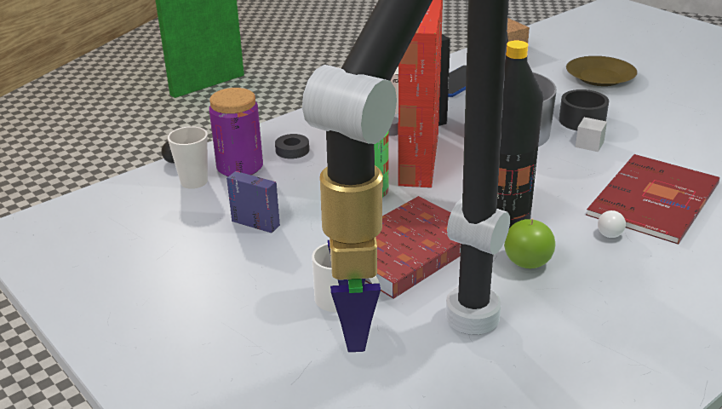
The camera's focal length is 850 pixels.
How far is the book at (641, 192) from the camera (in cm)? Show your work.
Real size ≈ 15.4 cm
Endpoints: (609, 182), (699, 211)
Size in the image = √((699 − 609)² + (211 − 182)²) = 95 px
Distance from the camera = focal length × real size ÷ size in the image = 850 × 15.4 ÷ 95 = 137.8 cm
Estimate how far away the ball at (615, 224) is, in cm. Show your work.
Real size ≈ 4.1 cm
Endpoints: (598, 224), (625, 224)
Size in the image = 625 − 598 = 27 px
Distance from the camera = focal length × real size ÷ size in the image = 850 × 4.1 ÷ 27 = 129.1 cm
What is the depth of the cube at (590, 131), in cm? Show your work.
Real size ≈ 5.6 cm
Endpoints: (588, 149), (593, 119)
Size in the image = √((593 − 588)² + (149 − 119)²) = 30 px
Distance from the camera = focal length × real size ÷ size in the image = 850 × 5.6 ÷ 30 = 158.7 cm
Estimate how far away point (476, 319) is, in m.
1.14
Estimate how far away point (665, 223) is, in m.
1.35
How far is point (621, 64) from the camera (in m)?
1.88
